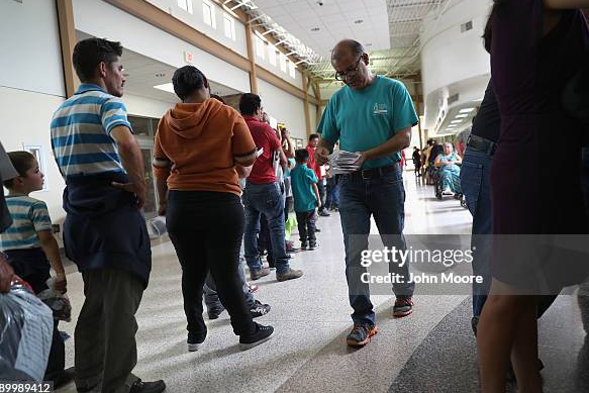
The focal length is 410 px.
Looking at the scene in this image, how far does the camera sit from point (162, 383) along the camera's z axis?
1.78 meters

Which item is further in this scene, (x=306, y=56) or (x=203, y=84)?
(x=306, y=56)

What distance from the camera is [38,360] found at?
104 centimetres

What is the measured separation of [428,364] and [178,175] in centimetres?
143

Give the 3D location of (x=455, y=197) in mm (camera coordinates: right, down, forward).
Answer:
(3505, 21, 8896)

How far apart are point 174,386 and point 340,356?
76cm

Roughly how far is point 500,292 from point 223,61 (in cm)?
1071

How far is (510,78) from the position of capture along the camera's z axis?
1050mm

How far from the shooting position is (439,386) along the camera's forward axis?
1.55 metres

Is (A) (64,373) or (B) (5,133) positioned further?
(B) (5,133)

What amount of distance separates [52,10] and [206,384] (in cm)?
584

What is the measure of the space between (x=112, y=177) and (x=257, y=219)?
209 centimetres

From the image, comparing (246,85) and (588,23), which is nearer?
(588,23)

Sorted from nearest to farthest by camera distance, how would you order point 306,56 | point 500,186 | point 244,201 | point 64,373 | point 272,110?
point 500,186 → point 64,373 → point 244,201 → point 272,110 → point 306,56

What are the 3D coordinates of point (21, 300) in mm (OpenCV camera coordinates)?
(-674, 257, 1004)

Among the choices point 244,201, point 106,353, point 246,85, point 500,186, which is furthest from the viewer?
point 246,85

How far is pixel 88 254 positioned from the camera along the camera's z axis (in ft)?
5.32

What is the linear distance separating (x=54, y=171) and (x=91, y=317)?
4.47 meters

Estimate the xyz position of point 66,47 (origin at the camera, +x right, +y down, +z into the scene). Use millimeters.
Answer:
(-3178, -2067, 5649)

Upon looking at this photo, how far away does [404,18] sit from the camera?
14.9 metres

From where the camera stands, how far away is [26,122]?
5142mm

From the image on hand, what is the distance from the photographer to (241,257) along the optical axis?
2659mm

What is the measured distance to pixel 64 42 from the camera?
18.5ft
